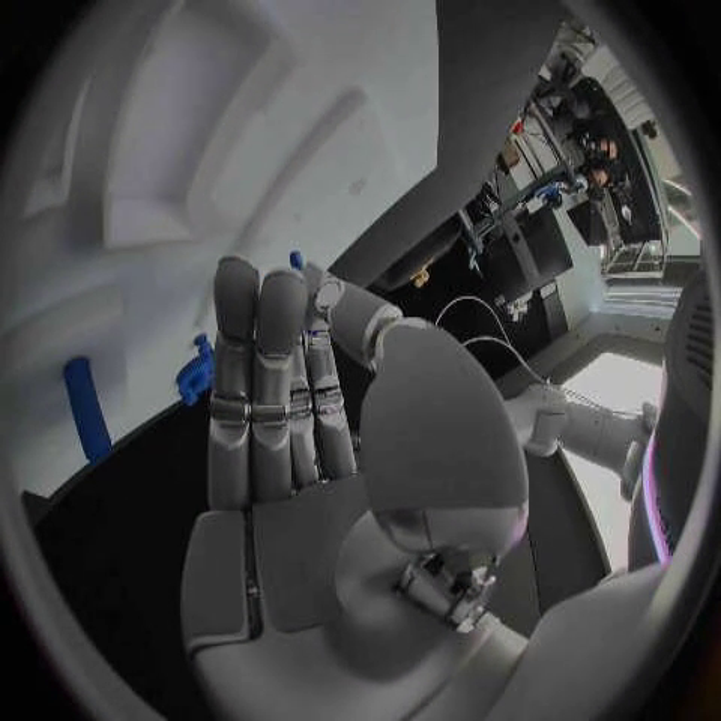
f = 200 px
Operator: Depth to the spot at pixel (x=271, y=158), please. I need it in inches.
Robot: 2.8 inches
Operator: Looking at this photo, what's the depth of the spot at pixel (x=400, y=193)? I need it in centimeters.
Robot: 19.2 centimeters
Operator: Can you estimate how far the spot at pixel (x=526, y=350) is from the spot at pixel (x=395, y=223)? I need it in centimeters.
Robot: 303.4 centimeters
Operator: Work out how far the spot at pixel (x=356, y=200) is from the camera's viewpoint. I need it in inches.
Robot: 6.0 inches
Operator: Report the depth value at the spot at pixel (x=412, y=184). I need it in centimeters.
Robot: 18.8 centimeters
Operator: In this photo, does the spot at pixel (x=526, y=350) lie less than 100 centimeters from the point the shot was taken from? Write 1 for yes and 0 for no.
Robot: 0
